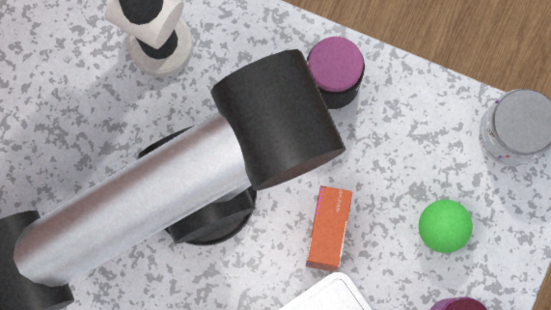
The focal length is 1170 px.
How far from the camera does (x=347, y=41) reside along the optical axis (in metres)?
1.405

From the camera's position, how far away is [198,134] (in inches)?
47.81

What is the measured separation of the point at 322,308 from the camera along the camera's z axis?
4.860ft

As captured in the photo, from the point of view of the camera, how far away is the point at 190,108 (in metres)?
1.522

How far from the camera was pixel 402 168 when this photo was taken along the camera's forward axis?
150.7 cm

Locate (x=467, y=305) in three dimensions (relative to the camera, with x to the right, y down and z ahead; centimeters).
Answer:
(21.8, 17.1, 133.8)

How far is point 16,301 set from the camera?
1291 mm

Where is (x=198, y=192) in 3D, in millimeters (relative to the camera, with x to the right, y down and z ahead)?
(-81, 39, 1223)

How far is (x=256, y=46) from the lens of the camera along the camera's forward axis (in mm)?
1531

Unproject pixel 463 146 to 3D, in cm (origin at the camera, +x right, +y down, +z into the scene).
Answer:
(24.1, -1.1, 151.0)

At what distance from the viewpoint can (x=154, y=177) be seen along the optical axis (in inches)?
48.33

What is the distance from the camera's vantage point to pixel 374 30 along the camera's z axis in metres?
2.358

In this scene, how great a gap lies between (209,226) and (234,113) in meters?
0.220
